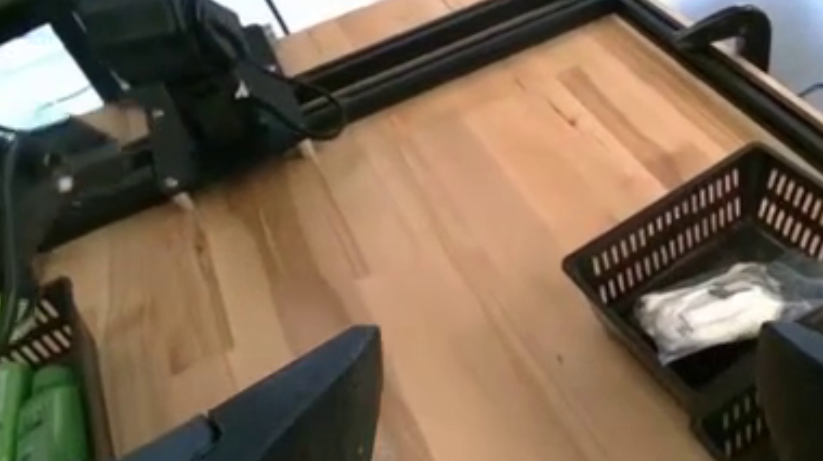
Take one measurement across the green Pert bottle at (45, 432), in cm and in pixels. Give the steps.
Physical size ≈ 4.0 cm
Endpoints: (18, 430), (87, 435)
Size in pixels = √((87 - 18)² + (435 - 430)²) = 69 px
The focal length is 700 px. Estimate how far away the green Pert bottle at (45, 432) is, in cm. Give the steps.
Depth = focal length · physical size / size in pixels = 700 · 4.0 / 69 = 40.6 cm
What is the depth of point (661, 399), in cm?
39.1
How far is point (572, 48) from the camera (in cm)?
63.0
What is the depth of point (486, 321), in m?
0.444
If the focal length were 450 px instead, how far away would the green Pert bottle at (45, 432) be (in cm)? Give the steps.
Depth = focal length · physical size / size in pixels = 450 · 4.0 / 69 = 26.1 cm
